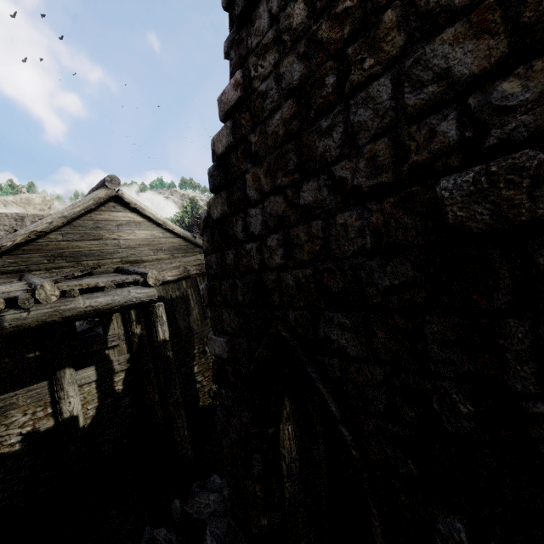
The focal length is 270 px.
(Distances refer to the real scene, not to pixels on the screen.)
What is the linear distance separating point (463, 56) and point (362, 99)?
65 centimetres

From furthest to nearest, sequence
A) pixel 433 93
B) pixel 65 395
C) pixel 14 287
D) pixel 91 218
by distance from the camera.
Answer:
pixel 91 218, pixel 65 395, pixel 14 287, pixel 433 93

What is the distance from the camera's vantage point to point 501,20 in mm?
1387

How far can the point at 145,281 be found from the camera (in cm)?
738

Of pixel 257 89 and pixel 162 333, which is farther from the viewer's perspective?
pixel 162 333

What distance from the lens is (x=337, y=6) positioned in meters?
2.16

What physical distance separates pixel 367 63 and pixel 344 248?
4.46 ft

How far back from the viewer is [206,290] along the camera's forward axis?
4445 millimetres

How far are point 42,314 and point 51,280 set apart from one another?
1371 mm

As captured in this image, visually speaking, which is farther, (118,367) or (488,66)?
(118,367)

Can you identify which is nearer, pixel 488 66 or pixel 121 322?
pixel 488 66

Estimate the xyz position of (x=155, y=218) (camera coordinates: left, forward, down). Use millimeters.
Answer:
(4152, 9734, -1932)

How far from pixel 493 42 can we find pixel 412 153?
0.60 m

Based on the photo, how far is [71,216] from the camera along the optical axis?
7.90 m

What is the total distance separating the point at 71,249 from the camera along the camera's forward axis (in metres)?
8.05

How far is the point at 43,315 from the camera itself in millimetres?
5656

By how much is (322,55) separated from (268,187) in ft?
4.07

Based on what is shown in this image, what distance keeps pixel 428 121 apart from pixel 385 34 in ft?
2.44

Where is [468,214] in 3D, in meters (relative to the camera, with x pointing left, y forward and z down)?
(-1.07, 1.48, -0.31)

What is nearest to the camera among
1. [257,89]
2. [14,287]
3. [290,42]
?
[290,42]

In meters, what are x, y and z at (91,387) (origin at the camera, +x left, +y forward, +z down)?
(5.24, 7.89, 3.34)

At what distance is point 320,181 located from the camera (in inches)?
95.0

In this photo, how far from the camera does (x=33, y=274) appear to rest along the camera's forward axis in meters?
7.13
